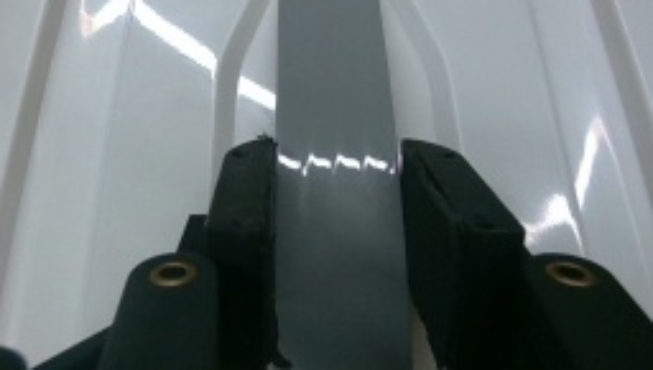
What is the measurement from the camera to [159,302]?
2.50 inches

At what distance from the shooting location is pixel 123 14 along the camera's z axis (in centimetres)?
17.0

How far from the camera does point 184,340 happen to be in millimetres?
58

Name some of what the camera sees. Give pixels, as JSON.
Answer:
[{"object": "grey handle strip", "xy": [335, 98]}]

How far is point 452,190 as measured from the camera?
8.5 centimetres

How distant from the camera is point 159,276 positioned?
6.9 centimetres

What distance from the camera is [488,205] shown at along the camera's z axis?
0.264 ft

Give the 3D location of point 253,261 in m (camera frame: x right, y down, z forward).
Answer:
(-0.010, 0.010, 0.074)

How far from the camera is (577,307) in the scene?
0.066 meters

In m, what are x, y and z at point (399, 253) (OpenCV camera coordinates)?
(0.012, 0.012, 0.097)

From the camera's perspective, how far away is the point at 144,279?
0.221ft
